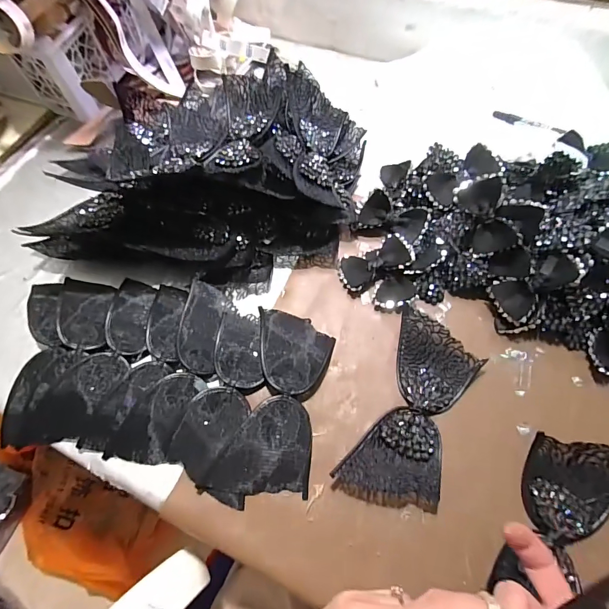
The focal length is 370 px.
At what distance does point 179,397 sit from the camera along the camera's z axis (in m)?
0.395

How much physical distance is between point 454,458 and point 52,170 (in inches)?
26.62

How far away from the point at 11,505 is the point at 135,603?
2.846 feet

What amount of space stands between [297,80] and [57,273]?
416mm

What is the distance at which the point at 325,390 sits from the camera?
411 mm

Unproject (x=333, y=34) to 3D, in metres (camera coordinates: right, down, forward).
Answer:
(0.056, -0.523, 0.716)

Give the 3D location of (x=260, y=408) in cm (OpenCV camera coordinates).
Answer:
(-4.6, 10.9, 38.6)

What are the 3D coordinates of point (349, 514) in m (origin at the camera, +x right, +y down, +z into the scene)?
(0.043, 0.202, 0.354)

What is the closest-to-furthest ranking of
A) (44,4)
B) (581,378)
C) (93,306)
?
1. (581,378)
2. (93,306)
3. (44,4)

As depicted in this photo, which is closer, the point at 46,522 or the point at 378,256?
the point at 378,256

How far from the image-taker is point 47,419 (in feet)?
1.287

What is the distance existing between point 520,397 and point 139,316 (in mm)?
448

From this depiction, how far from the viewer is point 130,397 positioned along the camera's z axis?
39.5 centimetres

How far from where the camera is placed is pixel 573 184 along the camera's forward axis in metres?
0.448

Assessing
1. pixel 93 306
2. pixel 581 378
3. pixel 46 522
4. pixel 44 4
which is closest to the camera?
pixel 581 378

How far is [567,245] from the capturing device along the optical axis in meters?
0.388

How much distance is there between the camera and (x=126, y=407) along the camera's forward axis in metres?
0.392

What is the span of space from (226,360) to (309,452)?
13.2 centimetres

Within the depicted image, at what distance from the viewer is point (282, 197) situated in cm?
45.3

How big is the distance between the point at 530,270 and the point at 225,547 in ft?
1.395

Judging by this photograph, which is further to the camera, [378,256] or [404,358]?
[378,256]

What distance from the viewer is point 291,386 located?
39.7cm

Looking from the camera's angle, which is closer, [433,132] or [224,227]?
[224,227]
